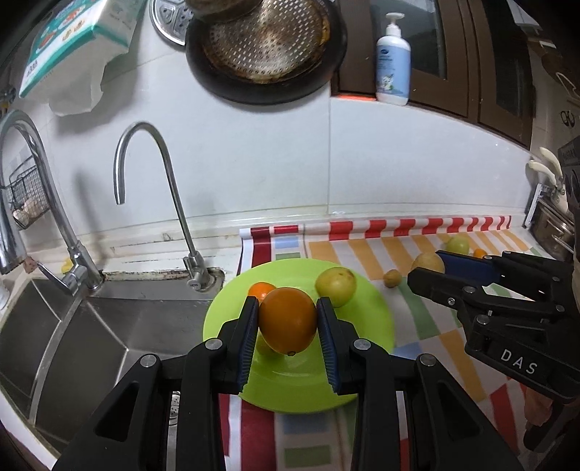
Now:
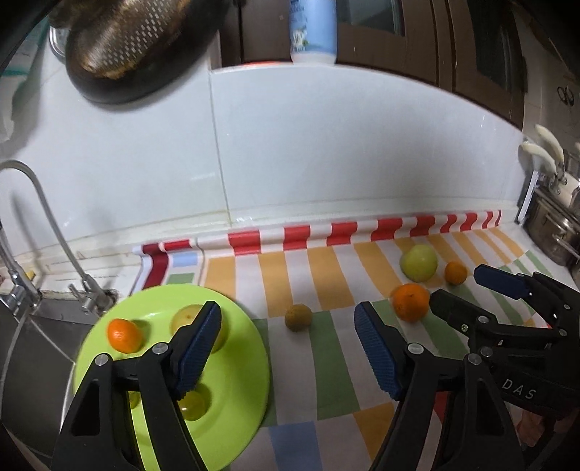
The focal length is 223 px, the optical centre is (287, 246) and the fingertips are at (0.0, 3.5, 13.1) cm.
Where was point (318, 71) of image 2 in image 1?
[399, 111]
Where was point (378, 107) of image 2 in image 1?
[433, 139]
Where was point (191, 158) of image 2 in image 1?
[307, 162]
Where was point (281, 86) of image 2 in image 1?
[376, 118]
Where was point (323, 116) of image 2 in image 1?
[399, 143]
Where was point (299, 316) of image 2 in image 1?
[394, 278]
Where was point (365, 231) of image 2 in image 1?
[419, 227]
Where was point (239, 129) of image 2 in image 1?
[346, 145]
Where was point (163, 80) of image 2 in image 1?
[295, 94]
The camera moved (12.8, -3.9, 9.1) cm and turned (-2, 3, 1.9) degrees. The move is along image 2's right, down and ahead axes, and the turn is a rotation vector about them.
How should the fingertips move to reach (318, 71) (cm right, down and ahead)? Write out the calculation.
Match in image 1: (399, 111)
Lens distortion: too large to triangulate
Estimated depth ≈ 19.7 cm
Right of the camera ≈ 3.6 cm
Down from the camera ≈ -20.1 cm
Offset = (right, down, depth) - fingertips = (3.6, -20.1, 19.7) - (0.0, 3.5, 13.1) = (3.6, -23.6, 6.6) cm
Between the fingers? no
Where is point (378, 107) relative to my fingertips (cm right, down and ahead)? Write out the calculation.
Match in image 1: (433, 139)
Lens distortion: too large to triangulate
Estimated depth ≈ 22.7 cm
Right of the camera ≈ 11.6 cm
Down from the camera ≈ -17.8 cm
Offset = (right, down, depth) - fingertips = (11.6, -17.8, 22.7) - (0.0, 3.5, 13.1) = (11.6, -21.3, 9.6) cm
Between the fingers? no
